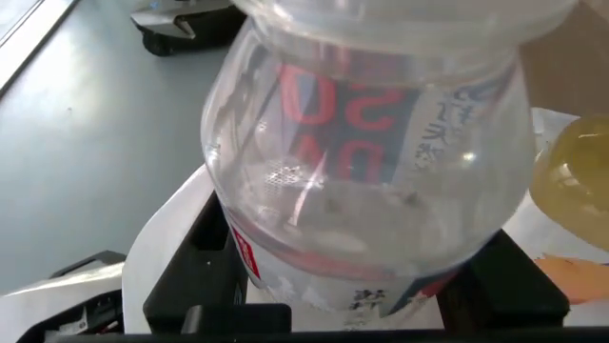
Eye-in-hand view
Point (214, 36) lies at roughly 1.5 m from the camera.
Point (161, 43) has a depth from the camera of 1.5 m.
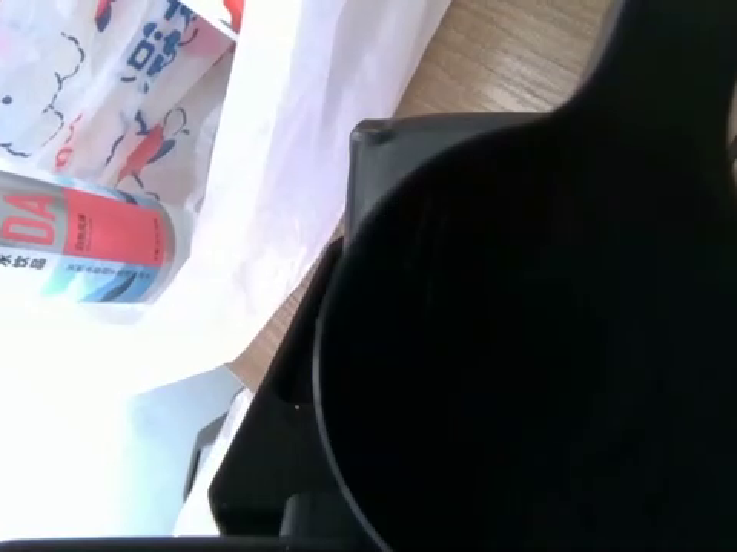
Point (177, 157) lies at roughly 0.3 m from the camera.
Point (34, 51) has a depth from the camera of 0.3 m.
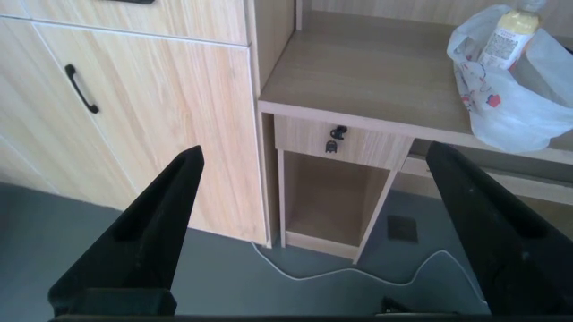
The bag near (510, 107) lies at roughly 0.4 m from the camera.
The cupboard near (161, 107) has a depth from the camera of 0.6 m.
